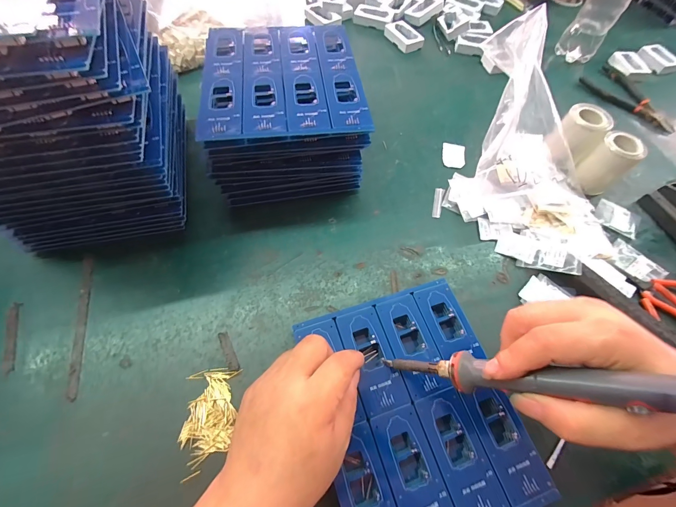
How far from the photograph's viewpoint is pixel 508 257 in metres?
0.35

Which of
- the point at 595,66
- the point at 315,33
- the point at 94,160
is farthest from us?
the point at 595,66

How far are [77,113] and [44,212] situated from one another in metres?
0.14

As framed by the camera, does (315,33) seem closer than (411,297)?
No

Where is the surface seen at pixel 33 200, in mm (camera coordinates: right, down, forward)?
(-265, -46, 267)

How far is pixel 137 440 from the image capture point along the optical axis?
0.26 m

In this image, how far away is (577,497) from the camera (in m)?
0.26

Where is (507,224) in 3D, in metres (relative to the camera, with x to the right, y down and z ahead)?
(0.204, -0.034, 0.368)

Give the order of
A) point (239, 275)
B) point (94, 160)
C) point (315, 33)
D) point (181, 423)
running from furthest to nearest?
point (315, 33)
point (239, 275)
point (181, 423)
point (94, 160)

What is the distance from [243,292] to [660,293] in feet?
1.47

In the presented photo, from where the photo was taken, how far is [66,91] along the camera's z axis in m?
0.19

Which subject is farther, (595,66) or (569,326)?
(595,66)

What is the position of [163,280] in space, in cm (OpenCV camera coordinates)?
(-18.3, 2.8, 32.3)

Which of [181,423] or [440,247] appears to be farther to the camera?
[440,247]

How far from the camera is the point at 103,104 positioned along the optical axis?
210mm

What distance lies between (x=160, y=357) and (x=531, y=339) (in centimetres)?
30.6

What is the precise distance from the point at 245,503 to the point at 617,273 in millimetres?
424

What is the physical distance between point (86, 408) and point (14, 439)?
0.06 meters

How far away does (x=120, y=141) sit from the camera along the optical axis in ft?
0.76

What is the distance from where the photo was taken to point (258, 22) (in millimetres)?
574

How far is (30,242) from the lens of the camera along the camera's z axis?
0.32 metres

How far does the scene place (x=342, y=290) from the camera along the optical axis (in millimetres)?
328

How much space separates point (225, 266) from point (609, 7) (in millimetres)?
702
